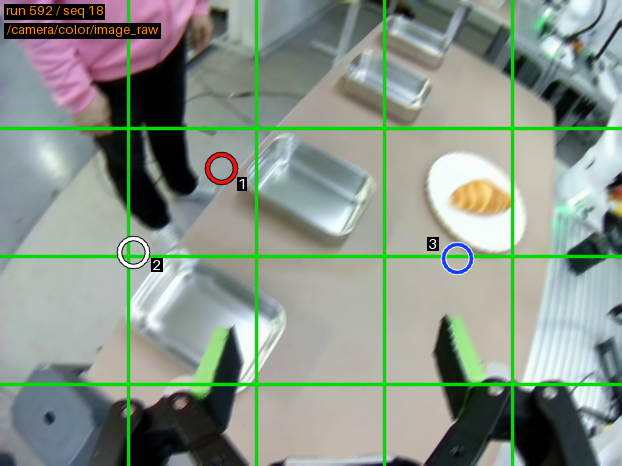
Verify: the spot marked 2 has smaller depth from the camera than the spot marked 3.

no

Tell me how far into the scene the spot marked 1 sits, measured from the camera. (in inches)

66.4 inches

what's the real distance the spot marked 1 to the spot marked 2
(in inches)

23.3 inches

